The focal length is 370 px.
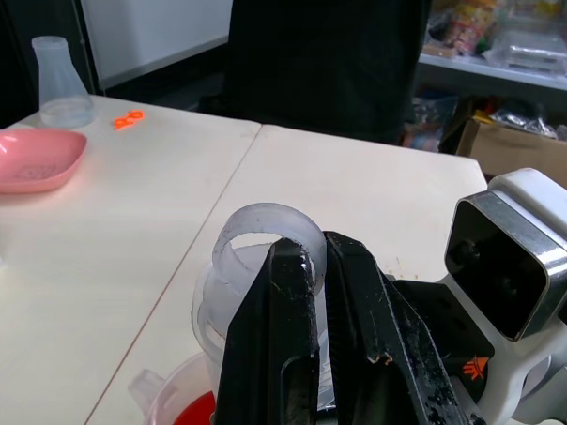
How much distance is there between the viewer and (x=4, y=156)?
1.619 feet

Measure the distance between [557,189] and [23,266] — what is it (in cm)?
44.0

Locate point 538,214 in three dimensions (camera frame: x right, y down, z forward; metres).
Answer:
(0.079, 0.001, 0.116)

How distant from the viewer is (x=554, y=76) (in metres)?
1.265

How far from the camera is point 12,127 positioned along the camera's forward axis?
594 mm

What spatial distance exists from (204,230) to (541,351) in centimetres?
36.4

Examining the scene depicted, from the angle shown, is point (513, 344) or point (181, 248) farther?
point (181, 248)

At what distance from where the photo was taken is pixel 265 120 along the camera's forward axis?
76.5cm

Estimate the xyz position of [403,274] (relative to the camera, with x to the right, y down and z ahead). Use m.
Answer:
(0.133, 0.070, 0.418)

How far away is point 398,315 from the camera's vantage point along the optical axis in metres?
0.070

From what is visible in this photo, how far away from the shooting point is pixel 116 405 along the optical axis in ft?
0.906

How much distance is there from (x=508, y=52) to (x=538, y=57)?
3.78 inches

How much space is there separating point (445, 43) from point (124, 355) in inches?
60.77

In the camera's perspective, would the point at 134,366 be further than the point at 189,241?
No

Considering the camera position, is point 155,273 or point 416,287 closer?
point 416,287

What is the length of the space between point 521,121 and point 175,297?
1455 millimetres

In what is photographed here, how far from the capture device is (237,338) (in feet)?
0.222

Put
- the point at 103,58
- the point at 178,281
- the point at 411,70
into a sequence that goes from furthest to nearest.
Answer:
the point at 103,58 → the point at 411,70 → the point at 178,281

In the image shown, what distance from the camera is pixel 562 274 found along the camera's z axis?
10.6cm

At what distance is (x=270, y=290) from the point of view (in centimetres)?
7.2

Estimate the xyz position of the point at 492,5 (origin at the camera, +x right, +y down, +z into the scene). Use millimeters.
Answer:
(755, -752, 1348)

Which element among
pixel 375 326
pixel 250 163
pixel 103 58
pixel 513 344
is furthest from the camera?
pixel 103 58

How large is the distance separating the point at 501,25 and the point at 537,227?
1.611 meters
